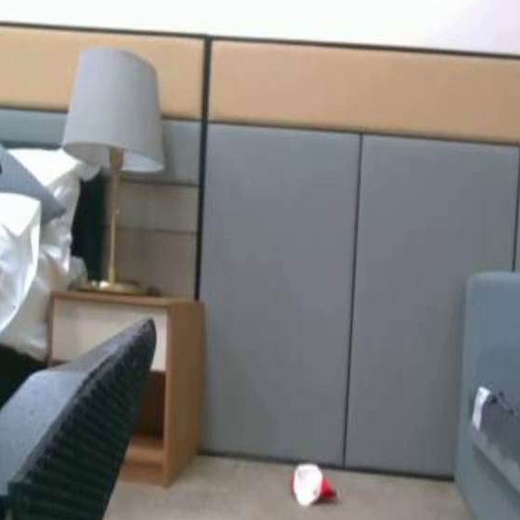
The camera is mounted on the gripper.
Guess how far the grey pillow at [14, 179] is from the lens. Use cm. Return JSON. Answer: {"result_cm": 126.2}
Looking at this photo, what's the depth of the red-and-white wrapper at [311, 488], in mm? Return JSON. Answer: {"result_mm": 1336}
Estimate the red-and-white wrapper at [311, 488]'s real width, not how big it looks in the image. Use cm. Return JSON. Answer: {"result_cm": 11.1}
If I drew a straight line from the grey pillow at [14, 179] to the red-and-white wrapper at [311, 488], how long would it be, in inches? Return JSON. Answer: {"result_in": 41.8}
